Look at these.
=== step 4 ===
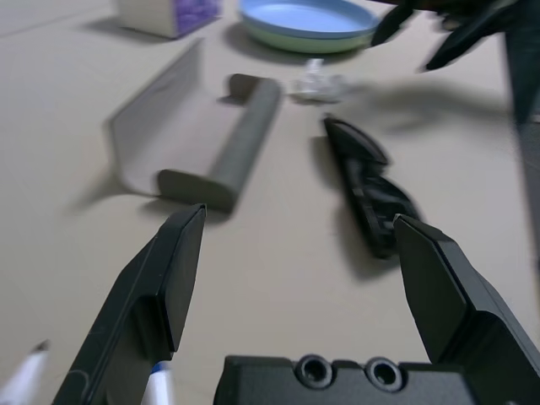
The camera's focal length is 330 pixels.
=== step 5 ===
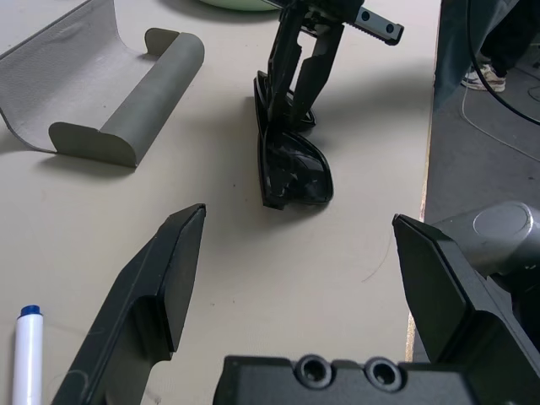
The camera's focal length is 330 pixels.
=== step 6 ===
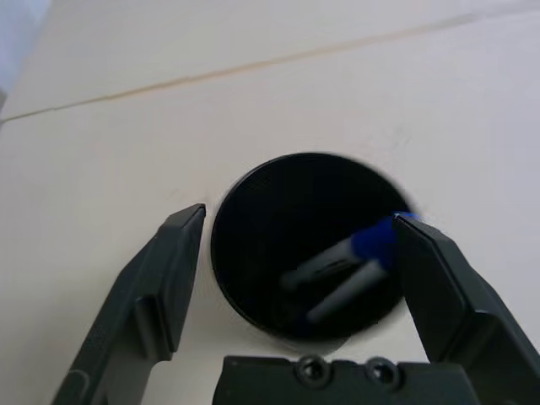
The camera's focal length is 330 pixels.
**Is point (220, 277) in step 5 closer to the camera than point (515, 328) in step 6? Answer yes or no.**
No.

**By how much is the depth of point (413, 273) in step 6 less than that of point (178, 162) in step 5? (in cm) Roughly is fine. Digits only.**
13

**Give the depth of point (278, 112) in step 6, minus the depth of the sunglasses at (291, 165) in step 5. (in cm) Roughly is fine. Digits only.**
9

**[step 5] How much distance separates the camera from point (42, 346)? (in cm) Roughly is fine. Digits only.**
14

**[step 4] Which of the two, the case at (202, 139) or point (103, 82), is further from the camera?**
point (103, 82)

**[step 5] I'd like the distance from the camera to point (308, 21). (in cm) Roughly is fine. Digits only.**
23

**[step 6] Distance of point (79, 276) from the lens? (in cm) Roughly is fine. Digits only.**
28

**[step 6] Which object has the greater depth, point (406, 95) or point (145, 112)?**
point (145, 112)

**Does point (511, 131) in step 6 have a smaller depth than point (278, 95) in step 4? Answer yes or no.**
Yes.

